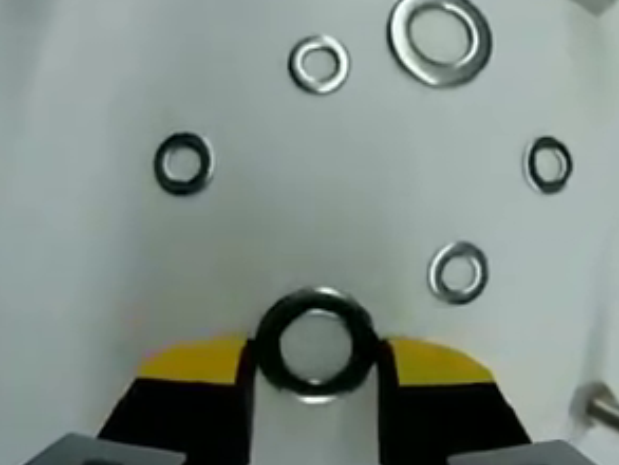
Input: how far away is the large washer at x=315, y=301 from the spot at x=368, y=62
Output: ~7.5 cm.
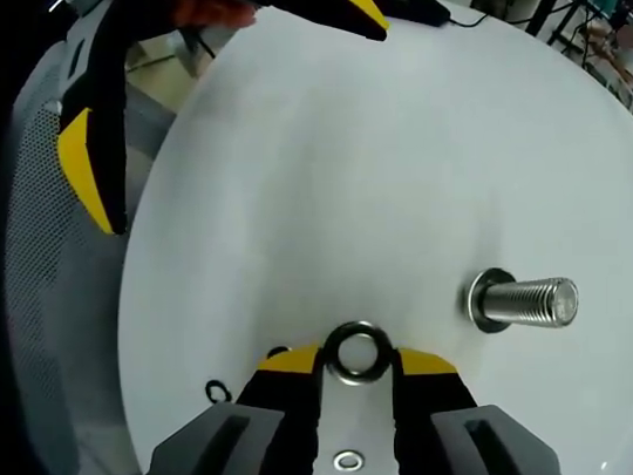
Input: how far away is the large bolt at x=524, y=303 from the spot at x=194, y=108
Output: ~25.3 cm.
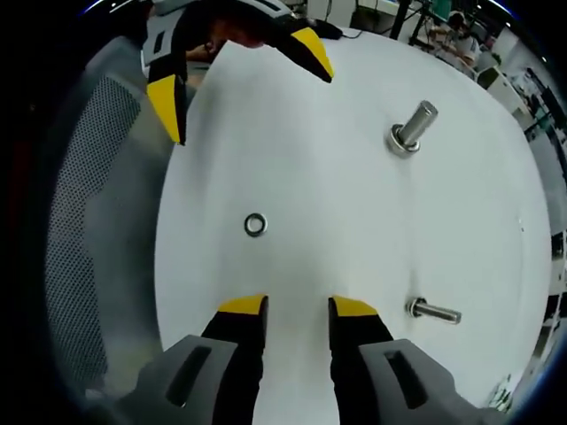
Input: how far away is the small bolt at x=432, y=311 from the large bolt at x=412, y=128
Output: ~15.5 cm.
